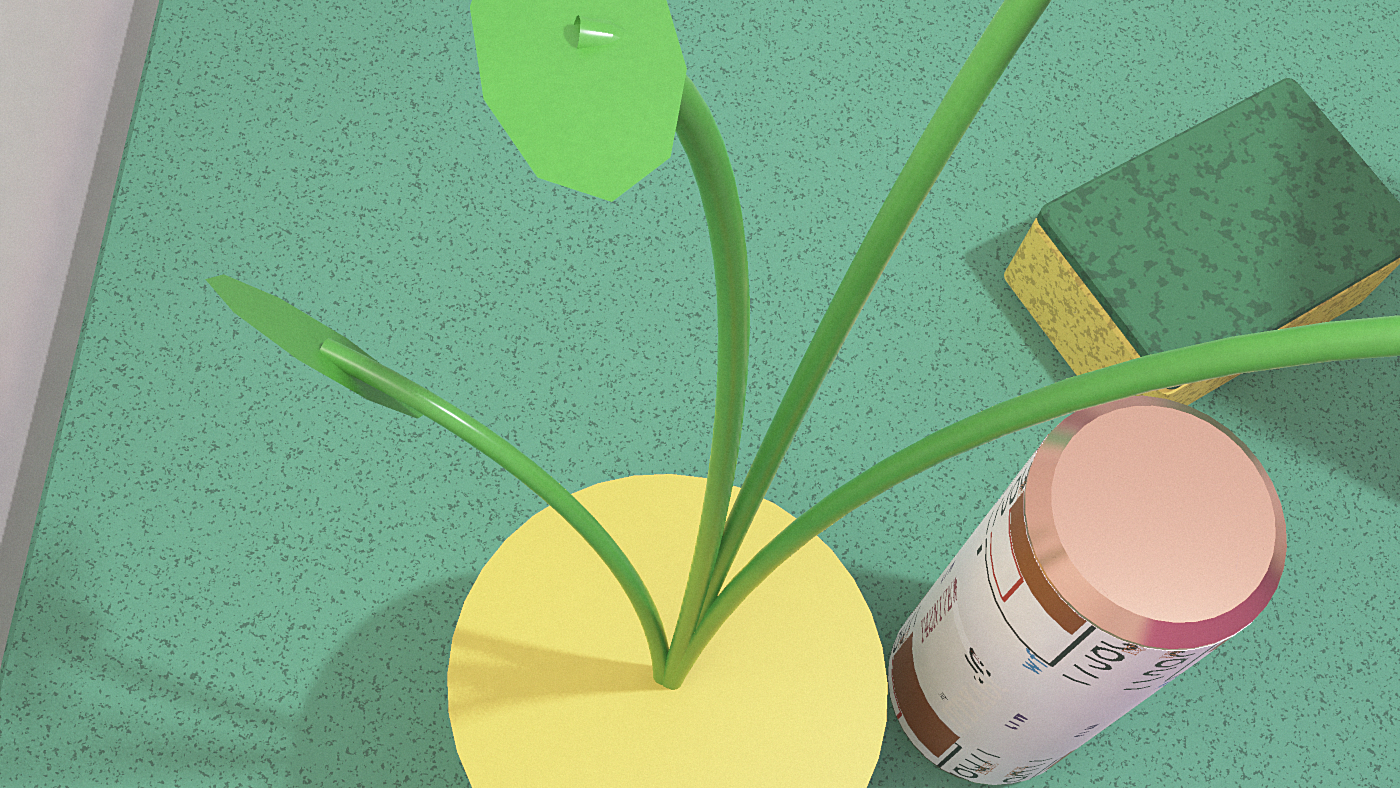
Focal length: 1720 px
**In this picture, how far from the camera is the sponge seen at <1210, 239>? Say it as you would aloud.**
forty-eight centimetres

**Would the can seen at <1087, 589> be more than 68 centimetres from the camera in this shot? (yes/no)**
no

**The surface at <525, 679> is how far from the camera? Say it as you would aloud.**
thirty-six centimetres

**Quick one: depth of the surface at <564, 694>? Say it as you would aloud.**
thirty-six centimetres

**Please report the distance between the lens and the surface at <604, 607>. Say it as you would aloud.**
thirty-seven centimetres

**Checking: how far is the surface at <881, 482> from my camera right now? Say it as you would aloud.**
twenty-four centimetres

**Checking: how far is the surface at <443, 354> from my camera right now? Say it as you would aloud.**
forty-eight centimetres

